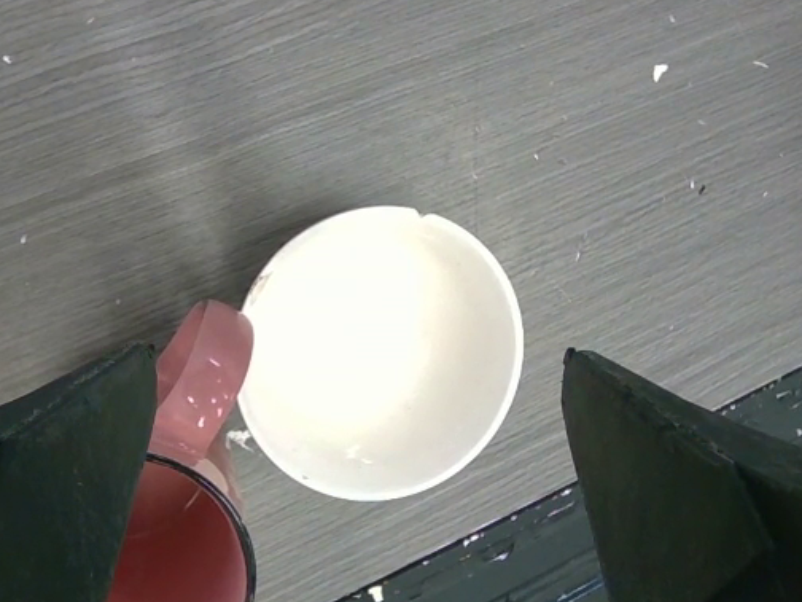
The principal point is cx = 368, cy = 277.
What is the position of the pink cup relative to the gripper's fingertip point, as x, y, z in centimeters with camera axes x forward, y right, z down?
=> 9.0, -6.2, 9.0
